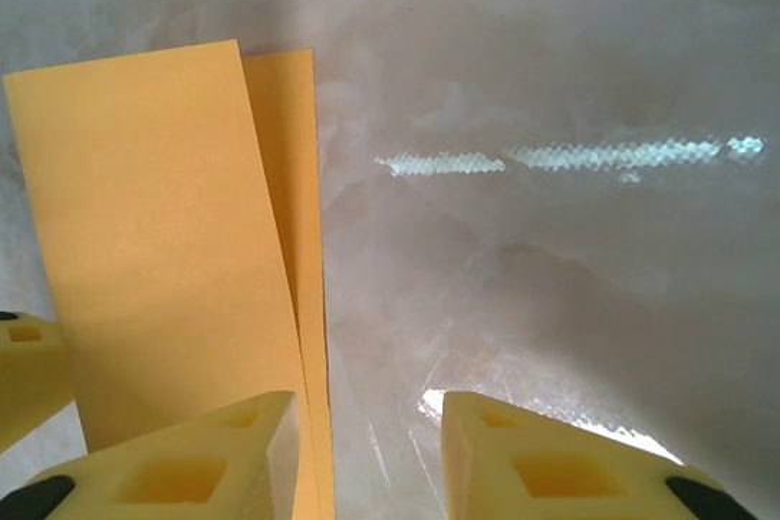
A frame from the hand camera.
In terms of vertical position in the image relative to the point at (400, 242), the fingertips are further down.
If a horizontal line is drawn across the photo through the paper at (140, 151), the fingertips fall below it.
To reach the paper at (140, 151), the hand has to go left.
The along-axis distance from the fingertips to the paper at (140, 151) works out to 0.061 m.
